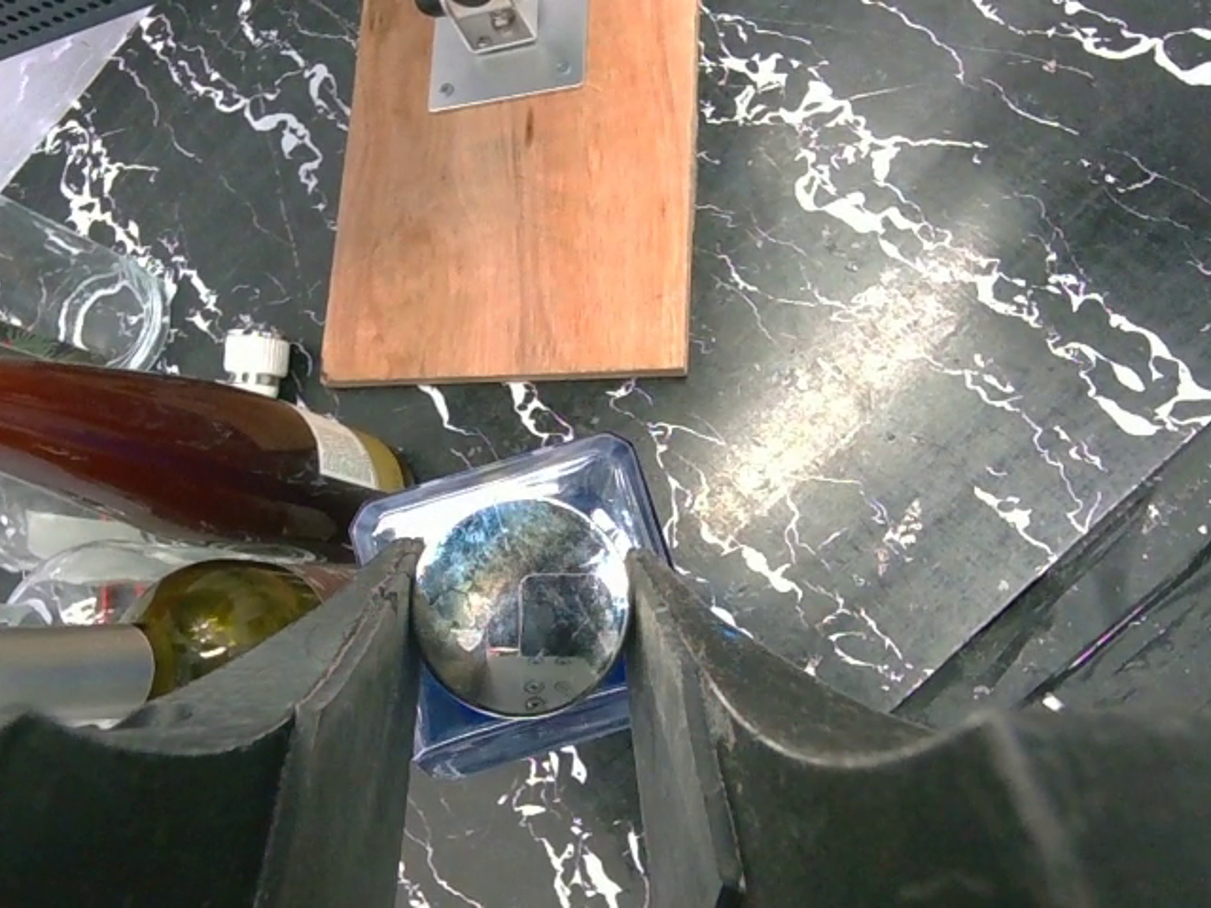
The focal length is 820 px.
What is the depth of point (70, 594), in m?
0.342
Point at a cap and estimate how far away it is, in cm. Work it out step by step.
Pixel: (258, 350)
Endpoints: (223, 350), (287, 369)
Span in pixels = sqrt((287 - 223)**2 + (369 - 350)**2) = 67 px
Actual span ~ 3.9 cm
Distance from the camera = focal length * actual span / span in pixels = 820 * 3.9 / 67 = 47.7 cm
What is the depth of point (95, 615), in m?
0.343
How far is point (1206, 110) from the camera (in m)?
0.371
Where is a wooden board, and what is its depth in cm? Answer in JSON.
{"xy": [513, 199], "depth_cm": 47.1}
